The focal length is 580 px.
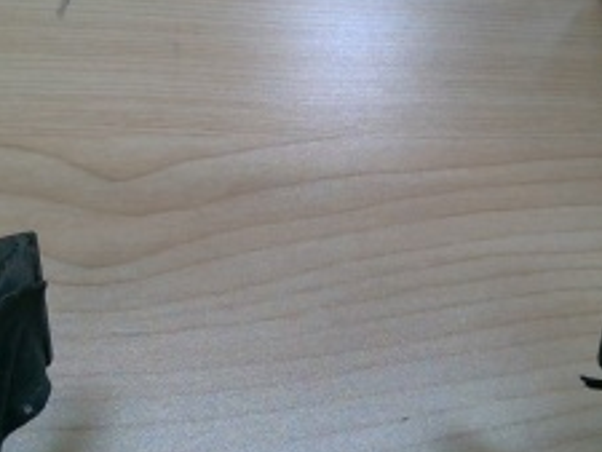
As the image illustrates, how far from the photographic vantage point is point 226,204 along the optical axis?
0.452 feet

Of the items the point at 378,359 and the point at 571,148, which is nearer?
the point at 378,359

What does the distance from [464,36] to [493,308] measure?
4.15 inches

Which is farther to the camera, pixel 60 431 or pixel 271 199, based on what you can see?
pixel 271 199

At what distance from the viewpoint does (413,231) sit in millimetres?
142

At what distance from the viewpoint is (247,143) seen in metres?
0.15

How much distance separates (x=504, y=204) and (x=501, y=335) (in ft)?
0.13

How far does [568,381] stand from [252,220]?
7.6 cm

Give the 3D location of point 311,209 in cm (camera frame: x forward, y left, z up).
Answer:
(14.1, -0.2, 0.4)

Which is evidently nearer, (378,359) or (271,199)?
(378,359)

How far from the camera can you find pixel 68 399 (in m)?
0.10

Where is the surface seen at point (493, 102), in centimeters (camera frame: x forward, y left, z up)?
(17.8, -5.7, 3.7)

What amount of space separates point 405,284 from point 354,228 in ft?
0.06

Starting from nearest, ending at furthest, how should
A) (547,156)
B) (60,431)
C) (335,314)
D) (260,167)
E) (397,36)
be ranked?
(60,431), (335,314), (260,167), (547,156), (397,36)

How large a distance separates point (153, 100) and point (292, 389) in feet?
0.29

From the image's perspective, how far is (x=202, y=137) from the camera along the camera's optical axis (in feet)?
0.49

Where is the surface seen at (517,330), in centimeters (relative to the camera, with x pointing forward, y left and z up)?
(13.0, -4.8, -2.3)

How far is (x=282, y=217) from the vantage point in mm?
138

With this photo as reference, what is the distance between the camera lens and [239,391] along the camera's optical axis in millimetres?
110

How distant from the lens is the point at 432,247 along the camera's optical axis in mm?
140

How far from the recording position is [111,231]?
12.8cm

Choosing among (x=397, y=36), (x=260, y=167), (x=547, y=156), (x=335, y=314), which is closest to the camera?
(x=335, y=314)

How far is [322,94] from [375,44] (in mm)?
33
